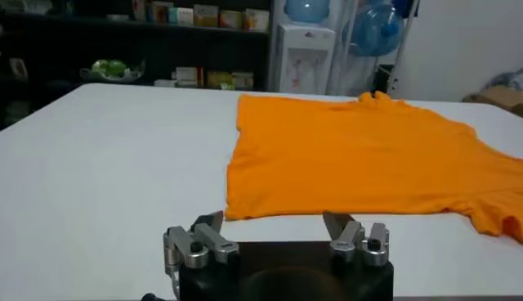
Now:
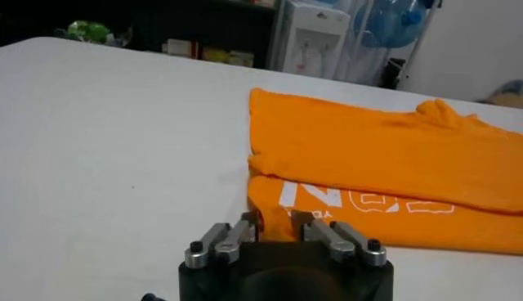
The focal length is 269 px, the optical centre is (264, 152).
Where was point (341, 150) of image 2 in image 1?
[307, 147]
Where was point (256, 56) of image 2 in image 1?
[255, 75]
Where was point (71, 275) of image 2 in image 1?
[143, 221]
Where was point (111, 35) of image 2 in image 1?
[128, 69]
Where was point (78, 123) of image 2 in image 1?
[128, 144]
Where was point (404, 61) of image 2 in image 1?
[392, 66]
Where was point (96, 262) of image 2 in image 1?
[154, 215]
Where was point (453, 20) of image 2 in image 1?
[435, 25]
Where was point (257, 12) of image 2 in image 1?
[253, 36]
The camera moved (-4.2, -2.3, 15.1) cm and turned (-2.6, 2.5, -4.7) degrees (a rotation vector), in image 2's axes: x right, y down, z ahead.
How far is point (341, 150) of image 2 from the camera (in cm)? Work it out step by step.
Same point in image 1: (307, 147)
Lens distortion: small
With the camera's turn undone = (307, 147) rotated by (2.6, -2.5, 4.7) degrees = (296, 138)
Parallax in x = 296 - 341 = -45 px
Pixels from centre = 296 - 264 = 32 px
Depth = (focal length * move right - pixels from centre * move ahead) / parallax = (269 * (-4.2) - 32 * 15.1) / (-45) = (-1129.8 - 483.2) / (-45) = -1613 / (-45) = 35.8 cm
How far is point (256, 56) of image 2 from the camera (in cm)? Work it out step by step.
Same point in image 1: (255, 75)
Lens distortion: small
With the camera's turn undone = (255, 75) rotated by (2.6, -2.5, 4.7) degrees = (250, 60)
Parallax in x = 250 - 256 = -6 px, too small to triangulate
Depth ≈ 172.3 cm
